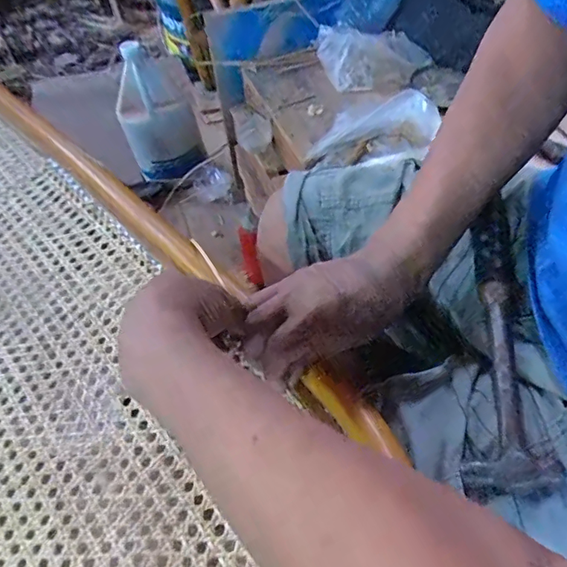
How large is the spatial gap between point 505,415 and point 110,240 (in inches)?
14.89

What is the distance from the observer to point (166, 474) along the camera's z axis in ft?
1.093

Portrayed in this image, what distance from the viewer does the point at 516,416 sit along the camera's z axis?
0.930 feet

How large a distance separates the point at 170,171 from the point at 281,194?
660 mm

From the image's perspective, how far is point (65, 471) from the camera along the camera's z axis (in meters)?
0.362

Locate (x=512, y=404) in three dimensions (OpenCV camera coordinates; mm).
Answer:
(144, 76, 290)

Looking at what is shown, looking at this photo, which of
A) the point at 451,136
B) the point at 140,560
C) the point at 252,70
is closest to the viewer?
the point at 140,560

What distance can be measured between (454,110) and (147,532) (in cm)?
35.9

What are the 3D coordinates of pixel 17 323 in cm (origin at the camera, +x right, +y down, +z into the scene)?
(-24.2, 3.7, 45.5)

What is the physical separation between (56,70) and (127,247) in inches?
69.97

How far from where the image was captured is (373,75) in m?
0.781

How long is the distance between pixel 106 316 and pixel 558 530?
0.368 m

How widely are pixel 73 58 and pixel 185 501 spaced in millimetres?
2088

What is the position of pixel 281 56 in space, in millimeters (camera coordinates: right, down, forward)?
(-3, -391, 849)

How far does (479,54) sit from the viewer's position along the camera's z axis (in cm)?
35.0

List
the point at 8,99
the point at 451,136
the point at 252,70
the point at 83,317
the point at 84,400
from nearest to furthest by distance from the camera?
the point at 451,136
the point at 84,400
the point at 83,317
the point at 8,99
the point at 252,70

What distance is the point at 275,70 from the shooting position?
82.6 cm

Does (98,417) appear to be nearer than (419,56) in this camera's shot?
Yes

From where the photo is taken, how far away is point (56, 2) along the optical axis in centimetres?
232.7

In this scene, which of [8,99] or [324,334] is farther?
[8,99]

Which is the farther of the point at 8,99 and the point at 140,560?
the point at 8,99

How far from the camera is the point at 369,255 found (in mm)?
347

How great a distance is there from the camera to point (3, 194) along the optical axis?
55.6 centimetres
